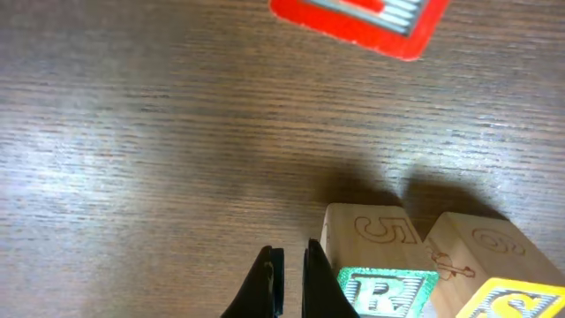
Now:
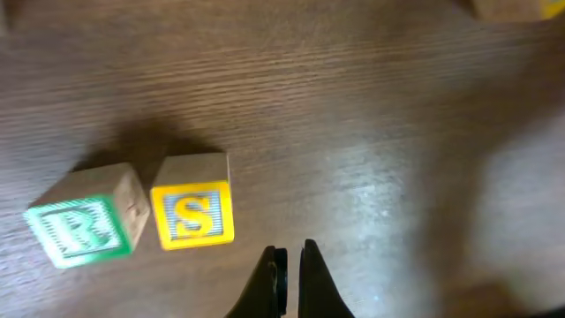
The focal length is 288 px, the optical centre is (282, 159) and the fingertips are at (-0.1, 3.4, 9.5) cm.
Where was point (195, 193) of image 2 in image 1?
[529, 293]
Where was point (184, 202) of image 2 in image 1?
[510, 298]
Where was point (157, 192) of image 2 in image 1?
[492, 282]
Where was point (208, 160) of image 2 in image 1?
[506, 233]
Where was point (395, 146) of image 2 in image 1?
out of view
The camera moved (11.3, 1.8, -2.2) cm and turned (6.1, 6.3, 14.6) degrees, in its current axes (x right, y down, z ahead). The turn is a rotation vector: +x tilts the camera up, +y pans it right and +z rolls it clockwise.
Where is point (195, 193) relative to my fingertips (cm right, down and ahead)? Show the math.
Same point in image 1: (529, 293)
Lens distortion: small
With the camera's turn undone = (529, 293) rotated by (-6.1, -6.3, -14.6) degrees = (515, 257)
Parallax in x = 515 − 195 = 320 px
Pixels from centre = 515 − 282 = 233 px
Depth = (focal length × move right − pixels from centre × move ahead) / parallax = (288 × 11.3 − 233 × (-2.2)) / 320 = (3254.4 − (-512.6)) / 320 = 3767 / 320 = 11.8 cm
Right of the camera = (x − centre x) × depth / focal length = (195 − 282) × 11.8 / 288 = -3.6 cm
Down from the camera = (y − centre y) × depth / focal length = (193 − 159) × 11.8 / 288 = 1.4 cm
From the fingertips = (right, down, depth) − fingertips = (-3.6, 1.4, 11.8) − (-0.1, 3.4, 9.5) = (-3.5, -2.0, 2.3) cm
Between the fingers? no
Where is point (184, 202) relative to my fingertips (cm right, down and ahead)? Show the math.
Same point in image 1: (510, 298)
Lens distortion: small
With the camera's turn undone = (510, 298) rotated by (-6.1, -6.3, -14.6) degrees = (501, 267)
Parallax in x = 501 − 184 = 317 px
Pixels from centre = 501 − 282 = 219 px
Depth = (focal length × move right − pixels from centre × move ahead) / parallax = (288 × 11.3 − 219 × (-2.2)) / 317 = (3254.4 − (-481.8)) / 317 = 3736.2 / 317 = 11.8 cm
Right of the camera = (x − centre x) × depth / focal length = (184 − 282) × 11.8 / 288 = -4.0 cm
Down from the camera = (y − centre y) × depth / focal length = (202 − 159) × 11.8 / 288 = 1.8 cm
From the fingertips = (right, down, depth) − fingertips = (-4.0, 1.8, 11.8) − (-0.1, 3.4, 9.5) = (-3.9, -1.6, 2.3) cm
Between the fingers? no
